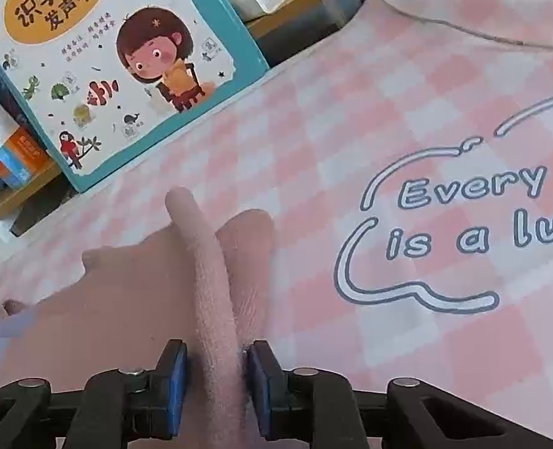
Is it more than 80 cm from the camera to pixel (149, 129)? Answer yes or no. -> No.
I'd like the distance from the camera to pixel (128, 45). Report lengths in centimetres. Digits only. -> 39.0
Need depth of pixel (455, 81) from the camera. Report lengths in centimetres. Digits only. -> 22.3
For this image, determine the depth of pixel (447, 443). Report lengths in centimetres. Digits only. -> 6.5
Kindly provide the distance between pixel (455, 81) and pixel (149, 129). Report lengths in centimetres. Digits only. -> 29.5
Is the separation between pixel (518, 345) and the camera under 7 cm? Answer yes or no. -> No.
